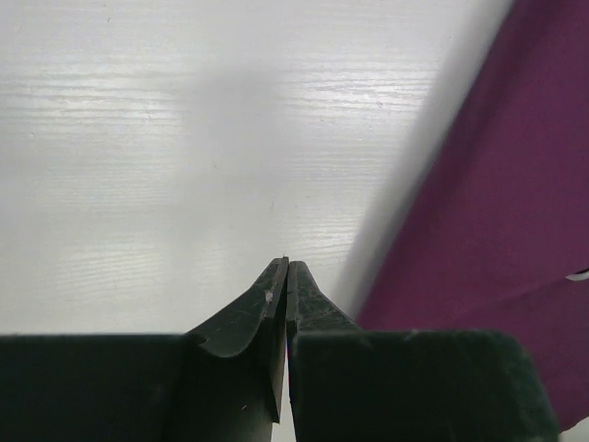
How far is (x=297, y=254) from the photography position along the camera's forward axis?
0.282 metres

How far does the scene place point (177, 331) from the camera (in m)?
0.285

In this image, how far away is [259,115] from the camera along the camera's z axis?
0.248 metres

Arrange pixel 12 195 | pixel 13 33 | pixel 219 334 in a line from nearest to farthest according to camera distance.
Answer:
pixel 219 334
pixel 13 33
pixel 12 195

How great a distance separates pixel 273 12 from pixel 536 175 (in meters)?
0.204

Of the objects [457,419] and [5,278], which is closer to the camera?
[457,419]

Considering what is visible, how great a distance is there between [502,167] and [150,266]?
0.804ft

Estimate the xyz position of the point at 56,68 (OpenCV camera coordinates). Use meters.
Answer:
(-0.135, -0.086, 0.219)

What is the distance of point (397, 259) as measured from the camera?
0.839 feet

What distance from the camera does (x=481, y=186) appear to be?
250 millimetres

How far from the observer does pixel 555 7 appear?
0.751 feet

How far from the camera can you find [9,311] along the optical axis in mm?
250

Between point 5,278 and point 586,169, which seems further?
point 586,169

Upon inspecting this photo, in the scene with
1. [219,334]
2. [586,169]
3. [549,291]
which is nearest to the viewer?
[219,334]

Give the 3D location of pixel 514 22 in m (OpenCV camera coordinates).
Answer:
(0.144, -0.130, 0.246)

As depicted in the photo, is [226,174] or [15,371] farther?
[226,174]

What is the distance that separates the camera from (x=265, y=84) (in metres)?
0.244

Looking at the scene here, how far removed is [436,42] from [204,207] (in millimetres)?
194

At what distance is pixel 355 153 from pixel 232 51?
0.341 feet

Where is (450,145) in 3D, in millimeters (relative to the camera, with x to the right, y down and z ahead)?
(108, -52, 262)

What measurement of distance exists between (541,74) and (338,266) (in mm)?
186

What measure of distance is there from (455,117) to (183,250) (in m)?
0.216

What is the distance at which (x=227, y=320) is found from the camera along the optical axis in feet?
0.283
